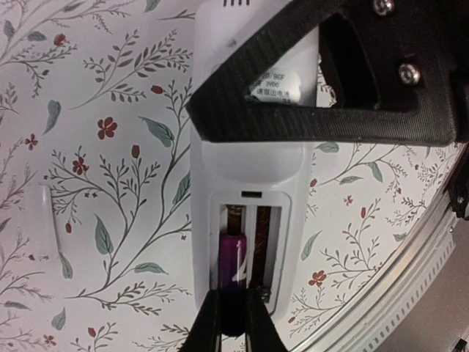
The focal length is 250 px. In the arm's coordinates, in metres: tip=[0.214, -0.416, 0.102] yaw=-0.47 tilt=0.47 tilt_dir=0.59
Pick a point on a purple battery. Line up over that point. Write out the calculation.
Purple battery: at (231, 259)
Spot straight below the gripper: (233, 301)
Gap right in the image ≈ -0.001 m
Gap up in the image ≈ 0.021 m
Image right, in the arm's axes = (cos(yaw), sin(yaw)) = (cos(-0.47), sin(-0.47)) = (0.892, -0.453)
Image up, in the arm's axes = (-sin(yaw), cos(yaw)) = (0.453, 0.892)
Move = gap right * image right + gap up * image up = -0.001 * (0.892, -0.453) + 0.021 * (0.453, 0.892) = (0.009, 0.019) m
Target = tip + move = (0.214, -0.416) + (0.009, 0.019) = (0.223, -0.397) m
Length of the move = sqrt(0.009^2 + 0.019^2) = 0.021 m
Lined up already (within 0.02 m)? 0.021 >= 0.02, so no
